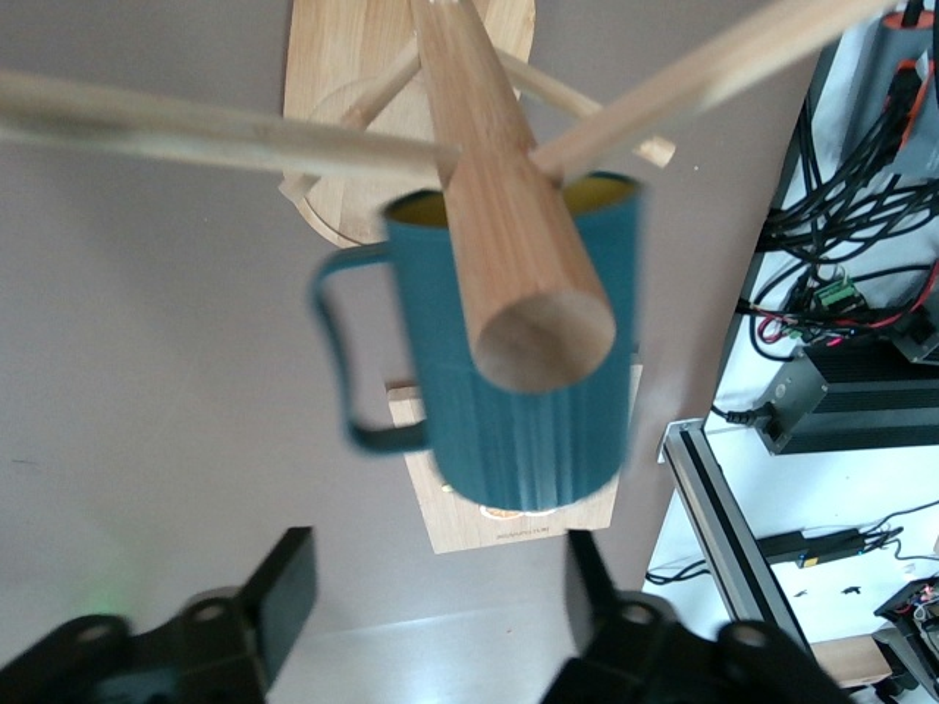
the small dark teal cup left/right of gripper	Right.
